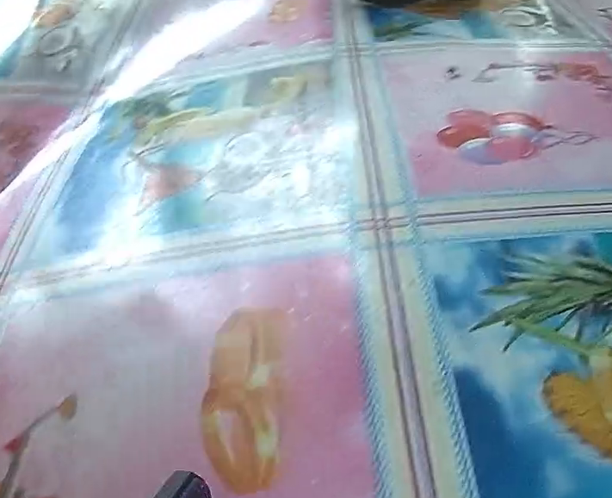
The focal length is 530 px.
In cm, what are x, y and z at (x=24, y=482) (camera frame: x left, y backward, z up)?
(8.4, -12.6, -6.0)

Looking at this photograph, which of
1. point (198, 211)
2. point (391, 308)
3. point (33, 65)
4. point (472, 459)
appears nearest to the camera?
point (472, 459)

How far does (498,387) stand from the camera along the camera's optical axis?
12.3 centimetres

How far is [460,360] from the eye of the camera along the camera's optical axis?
0.13 metres

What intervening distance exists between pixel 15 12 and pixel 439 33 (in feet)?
0.97

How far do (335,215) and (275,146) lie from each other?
5.3 cm

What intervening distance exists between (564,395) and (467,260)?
0.170 ft

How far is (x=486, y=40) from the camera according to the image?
0.28 metres

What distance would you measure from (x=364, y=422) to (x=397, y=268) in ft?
0.17

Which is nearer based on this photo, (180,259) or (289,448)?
(289,448)

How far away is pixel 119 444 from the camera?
0.13 metres

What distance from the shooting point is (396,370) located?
0.13m

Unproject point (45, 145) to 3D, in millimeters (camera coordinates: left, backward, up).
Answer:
(143, -262, 61)

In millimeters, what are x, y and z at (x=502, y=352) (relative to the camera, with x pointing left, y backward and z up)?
(-51, -130, -27)

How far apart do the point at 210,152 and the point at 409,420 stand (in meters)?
0.14

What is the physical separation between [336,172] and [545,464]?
4.92 inches

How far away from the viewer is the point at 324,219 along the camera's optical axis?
0.18 meters

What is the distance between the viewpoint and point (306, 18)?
0.33m

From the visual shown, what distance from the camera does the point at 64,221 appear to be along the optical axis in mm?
207

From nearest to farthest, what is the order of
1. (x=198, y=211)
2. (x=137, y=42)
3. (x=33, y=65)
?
(x=198, y=211)
(x=33, y=65)
(x=137, y=42)

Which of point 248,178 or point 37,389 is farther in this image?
point 248,178

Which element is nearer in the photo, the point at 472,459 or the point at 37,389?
the point at 472,459

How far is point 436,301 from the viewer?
0.477ft
